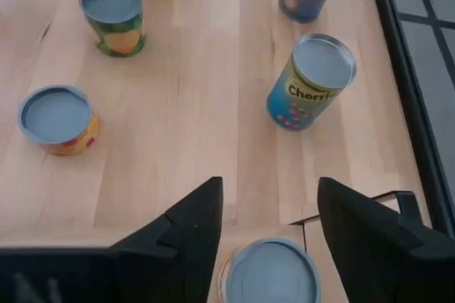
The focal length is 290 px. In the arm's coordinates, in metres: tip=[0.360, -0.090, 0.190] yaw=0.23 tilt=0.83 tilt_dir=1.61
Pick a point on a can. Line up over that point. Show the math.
Can: at (269, 272)
Spot straight below the gripper: (214, 248)
Offset right in the image ≈ 0.028 m
Offset up in the image ≈ -0.025 m
Image right, in the arm's axes = (cos(yaw), sin(yaw)) = (cos(0.23), sin(0.23)) = (0.974, 0.228)
Image up, in the arm's axes = (-sin(yaw), cos(yaw)) = (-0.228, 0.974)
Move = offset right × image right + offset up × image up = 0.028 × (0.974, 0.228) + (-0.025) × (-0.228, 0.974) = (0.033, -0.018) m
New position = tip + move = (0.360, -0.090) + (0.033, -0.018) = (0.393, -0.108) m
Distance to move = √(0.033² + (-0.018)²) = 0.038 m
Lined up already (within 0.02 m)? 0.038 ≥ 0.02, so no
